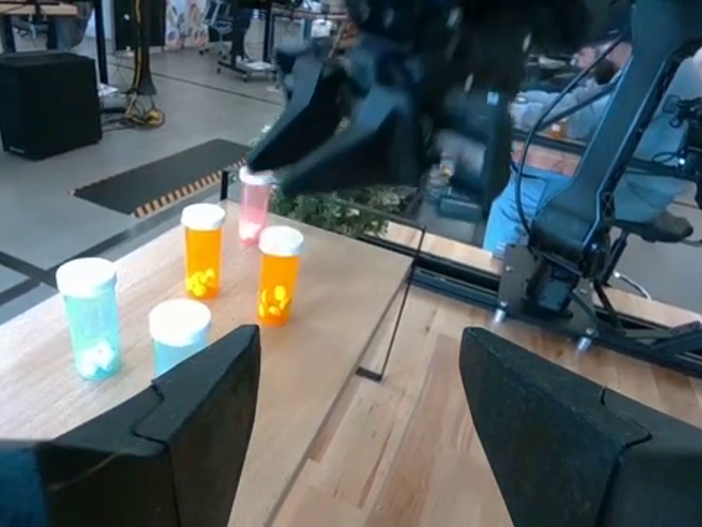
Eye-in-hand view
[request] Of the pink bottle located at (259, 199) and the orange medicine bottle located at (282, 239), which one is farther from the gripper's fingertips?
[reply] the pink bottle
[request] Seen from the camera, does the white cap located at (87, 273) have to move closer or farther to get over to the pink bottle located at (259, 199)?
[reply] farther
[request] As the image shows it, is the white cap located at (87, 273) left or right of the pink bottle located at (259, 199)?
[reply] left
